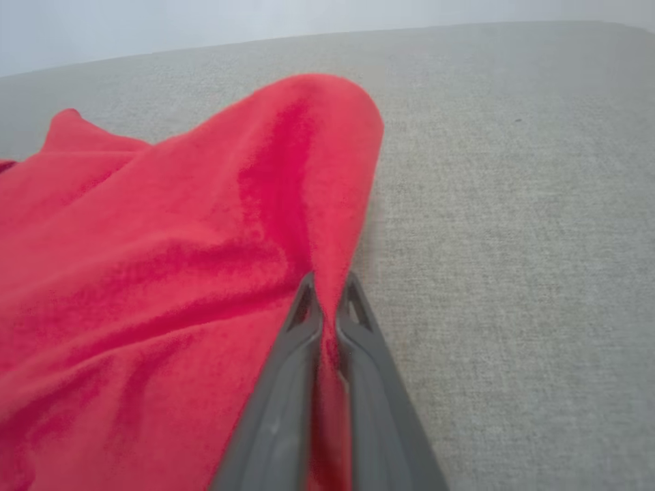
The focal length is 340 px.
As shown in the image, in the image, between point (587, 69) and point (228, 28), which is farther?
point (228, 28)

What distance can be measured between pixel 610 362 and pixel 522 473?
1.95 inches

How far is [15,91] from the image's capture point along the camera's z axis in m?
0.284

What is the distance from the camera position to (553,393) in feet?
0.345

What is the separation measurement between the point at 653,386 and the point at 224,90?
10.84 inches

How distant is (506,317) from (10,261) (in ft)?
0.666

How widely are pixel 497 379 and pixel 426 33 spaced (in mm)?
299

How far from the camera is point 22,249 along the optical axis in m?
0.146

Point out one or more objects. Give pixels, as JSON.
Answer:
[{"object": "red garment", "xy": [143, 273]}]

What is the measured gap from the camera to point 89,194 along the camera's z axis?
155 millimetres

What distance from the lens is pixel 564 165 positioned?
0.534ft

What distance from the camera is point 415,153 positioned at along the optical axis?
176 mm

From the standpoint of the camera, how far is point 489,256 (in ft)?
0.443

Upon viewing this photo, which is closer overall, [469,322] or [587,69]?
[469,322]

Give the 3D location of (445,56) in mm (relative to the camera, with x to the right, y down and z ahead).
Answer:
(90, -145, 252)

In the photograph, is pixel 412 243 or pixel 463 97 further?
pixel 463 97

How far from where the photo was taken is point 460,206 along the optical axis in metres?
0.151

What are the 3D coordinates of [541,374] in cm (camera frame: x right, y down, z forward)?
(7.1, 4.3, 10.8)
